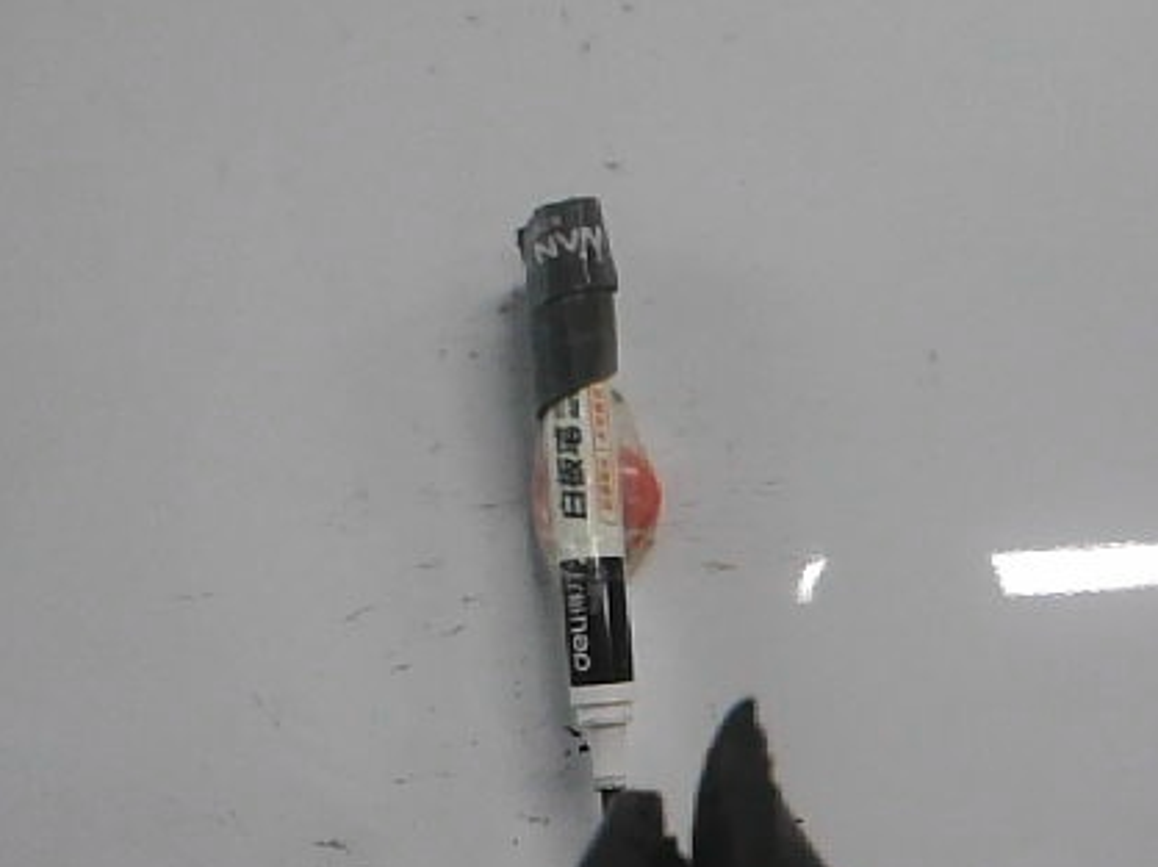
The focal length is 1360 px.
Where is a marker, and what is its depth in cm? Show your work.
Position in the image: (580, 486)
Edges: (565, 201), (598, 793)
Size in the image = sqrt((598 - 565)^2 + (793 - 201)^2) = 593 px
Actual size ≈ 13.2 cm
Depth = focal length * actual size / size in the image = 1360 * 13.2 / 593 = 30.3 cm
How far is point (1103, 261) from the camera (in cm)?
32.4
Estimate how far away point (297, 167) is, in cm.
31.9
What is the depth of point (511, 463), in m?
0.317
